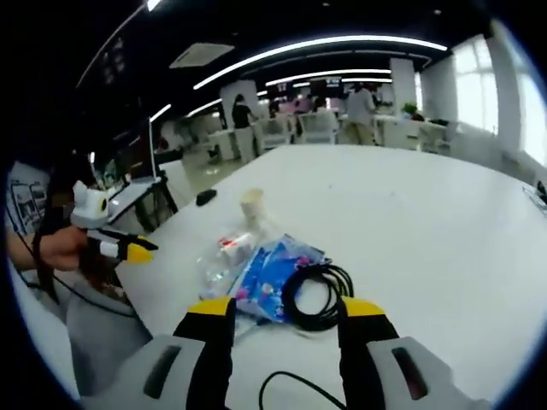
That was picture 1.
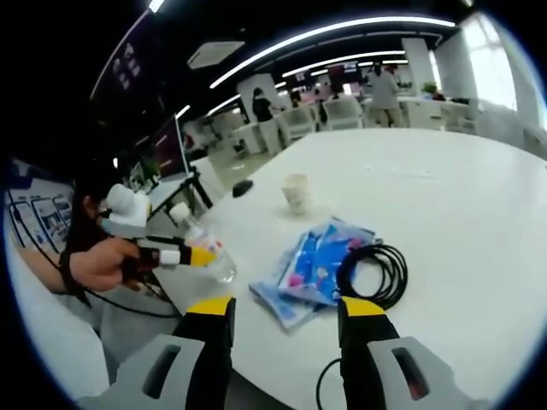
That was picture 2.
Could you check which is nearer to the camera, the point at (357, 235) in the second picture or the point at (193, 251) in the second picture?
The closer one is the point at (193, 251) in the second picture.
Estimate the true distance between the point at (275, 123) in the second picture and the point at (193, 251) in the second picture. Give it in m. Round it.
Around 3.4 metres.
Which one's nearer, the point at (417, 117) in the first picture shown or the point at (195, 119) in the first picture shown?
The point at (417, 117) in the first picture shown is closer to the camera.
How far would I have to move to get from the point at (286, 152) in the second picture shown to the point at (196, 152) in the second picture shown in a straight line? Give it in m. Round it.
4.6 metres
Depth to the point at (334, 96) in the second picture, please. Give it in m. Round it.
About 2.1 metres from the camera.
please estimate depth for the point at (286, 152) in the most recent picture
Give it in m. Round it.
The camera is 0.9 metres from the point at (286, 152) in the most recent picture.
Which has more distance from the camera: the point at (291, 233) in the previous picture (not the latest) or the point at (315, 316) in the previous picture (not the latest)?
The point at (291, 233) in the previous picture (not the latest) is the more distant one.
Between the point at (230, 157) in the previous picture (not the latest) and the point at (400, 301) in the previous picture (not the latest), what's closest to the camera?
The point at (400, 301) in the previous picture (not the latest) is in front.
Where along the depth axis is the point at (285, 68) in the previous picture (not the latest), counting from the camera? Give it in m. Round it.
The point at (285, 68) in the previous picture (not the latest) sits about 3.7 metres away.
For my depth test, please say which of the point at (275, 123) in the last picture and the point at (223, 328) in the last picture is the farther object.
Probably the point at (275, 123) in the last picture.
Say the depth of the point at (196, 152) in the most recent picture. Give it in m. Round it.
It's roughly 4.5 metres from the lens.
